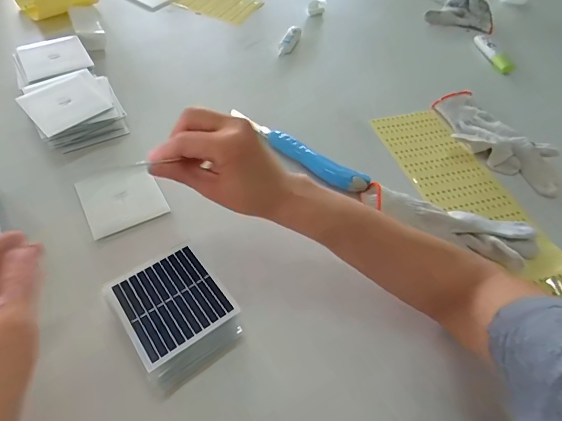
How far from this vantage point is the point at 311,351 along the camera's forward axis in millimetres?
389

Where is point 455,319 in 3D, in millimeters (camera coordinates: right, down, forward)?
(141, 88, 349)

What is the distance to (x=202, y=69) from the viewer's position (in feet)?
2.327

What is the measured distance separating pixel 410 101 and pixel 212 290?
2.435ft

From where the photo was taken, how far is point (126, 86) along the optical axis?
2.064 ft

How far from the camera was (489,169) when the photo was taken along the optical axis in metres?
0.549

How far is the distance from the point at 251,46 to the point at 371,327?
1.746ft

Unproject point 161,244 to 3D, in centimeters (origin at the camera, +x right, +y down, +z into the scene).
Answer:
(-13.0, 3.6, 40.6)

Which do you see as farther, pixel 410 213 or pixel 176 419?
pixel 410 213

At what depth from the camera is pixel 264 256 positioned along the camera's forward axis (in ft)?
1.317

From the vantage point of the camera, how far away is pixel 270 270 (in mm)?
400

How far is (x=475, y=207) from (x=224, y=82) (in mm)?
455

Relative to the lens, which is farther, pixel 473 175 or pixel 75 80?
pixel 473 175

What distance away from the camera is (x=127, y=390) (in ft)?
1.162

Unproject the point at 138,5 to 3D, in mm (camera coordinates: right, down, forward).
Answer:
(-285, -410, 714)

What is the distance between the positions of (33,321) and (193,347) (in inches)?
5.01

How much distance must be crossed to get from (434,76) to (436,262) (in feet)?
2.064

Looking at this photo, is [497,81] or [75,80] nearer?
[75,80]

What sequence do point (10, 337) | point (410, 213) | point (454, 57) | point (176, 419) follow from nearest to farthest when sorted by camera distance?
point (10, 337) < point (176, 419) < point (410, 213) < point (454, 57)

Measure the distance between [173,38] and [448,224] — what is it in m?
0.584

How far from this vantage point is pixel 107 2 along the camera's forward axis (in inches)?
27.61

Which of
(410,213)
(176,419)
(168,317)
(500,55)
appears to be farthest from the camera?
(500,55)

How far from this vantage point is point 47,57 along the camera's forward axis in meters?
0.508
